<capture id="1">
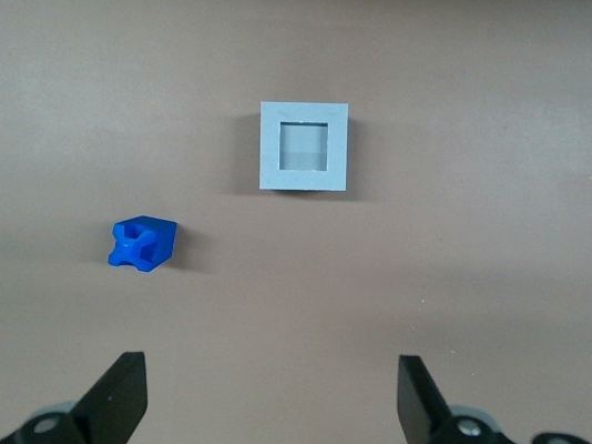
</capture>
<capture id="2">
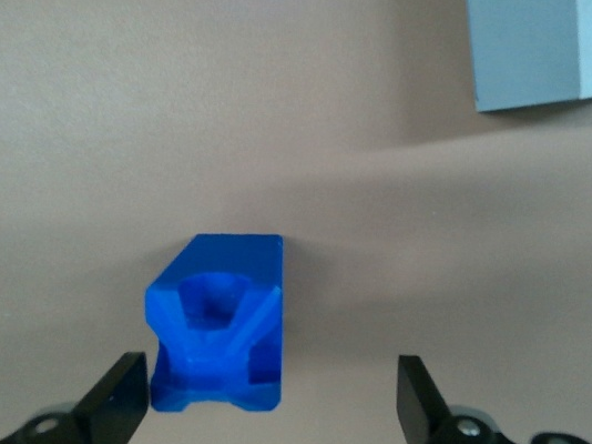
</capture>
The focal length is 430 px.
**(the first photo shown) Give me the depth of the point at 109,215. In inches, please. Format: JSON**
{"value_in": 21}

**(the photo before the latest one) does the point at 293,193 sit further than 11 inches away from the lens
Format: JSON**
{"value": true}

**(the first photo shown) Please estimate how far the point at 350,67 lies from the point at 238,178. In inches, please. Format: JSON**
{"value_in": 8}

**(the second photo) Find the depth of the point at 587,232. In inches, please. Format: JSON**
{"value_in": 9}

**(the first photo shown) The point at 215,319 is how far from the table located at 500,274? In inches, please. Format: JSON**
{"value_in": 14}

